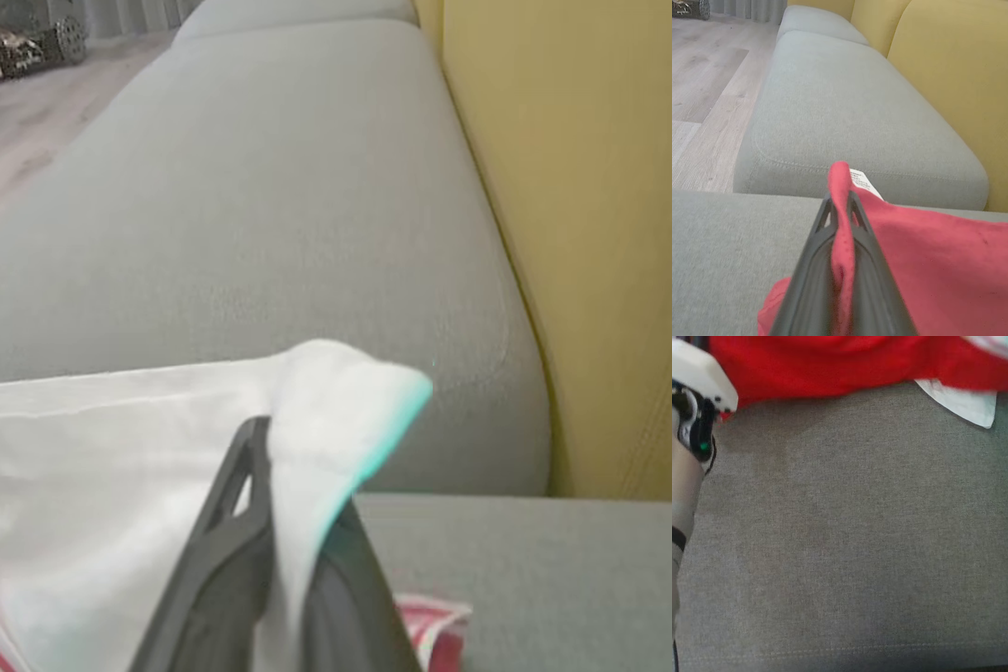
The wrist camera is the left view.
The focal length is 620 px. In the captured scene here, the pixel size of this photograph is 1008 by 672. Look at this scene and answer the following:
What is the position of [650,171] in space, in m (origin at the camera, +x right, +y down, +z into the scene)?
(0.164, -0.086, 0.350)

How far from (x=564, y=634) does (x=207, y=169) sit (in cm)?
57.2

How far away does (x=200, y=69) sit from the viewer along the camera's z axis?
3.402ft

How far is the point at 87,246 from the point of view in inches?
22.09

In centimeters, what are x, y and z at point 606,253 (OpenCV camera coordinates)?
(16.4, -4.9, 40.3)

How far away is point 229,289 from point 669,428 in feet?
1.031

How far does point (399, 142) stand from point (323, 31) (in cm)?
57.9

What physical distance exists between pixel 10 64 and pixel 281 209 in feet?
9.247

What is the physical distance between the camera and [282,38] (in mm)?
1177

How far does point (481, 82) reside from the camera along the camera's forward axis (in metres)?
0.806

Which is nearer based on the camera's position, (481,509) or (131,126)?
(481,509)

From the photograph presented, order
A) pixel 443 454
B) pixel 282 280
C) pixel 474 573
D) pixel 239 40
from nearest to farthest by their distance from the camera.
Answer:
pixel 474 573, pixel 443 454, pixel 282 280, pixel 239 40

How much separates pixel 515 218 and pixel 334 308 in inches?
9.16

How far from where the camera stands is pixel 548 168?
51.3cm

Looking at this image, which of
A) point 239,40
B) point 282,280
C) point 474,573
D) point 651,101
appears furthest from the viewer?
point 239,40

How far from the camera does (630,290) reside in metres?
0.379

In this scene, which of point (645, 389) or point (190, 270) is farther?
point (190, 270)

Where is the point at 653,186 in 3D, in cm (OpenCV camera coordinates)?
(16.5, -7.7, 34.8)

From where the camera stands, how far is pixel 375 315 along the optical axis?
1.529 feet

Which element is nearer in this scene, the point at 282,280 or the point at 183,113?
the point at 282,280

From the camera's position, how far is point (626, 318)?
0.386 meters

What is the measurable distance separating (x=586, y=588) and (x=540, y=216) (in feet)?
1.112

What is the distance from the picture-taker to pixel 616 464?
1.381 ft
